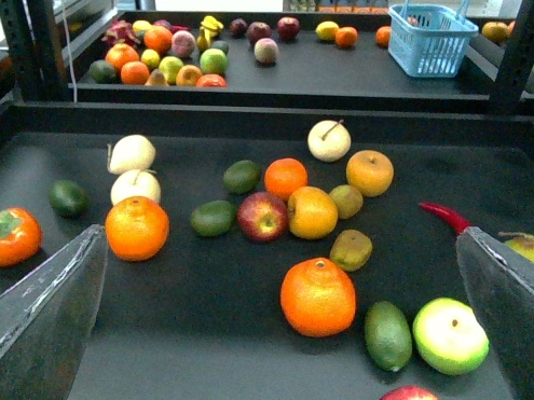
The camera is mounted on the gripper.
### What is the depth value of the lemon at x=326, y=30, in inches? Round it. Just the number.
62

### What would you say the width of the large orange at x=316, y=292 is, in inches? Round it. Just the number.
4

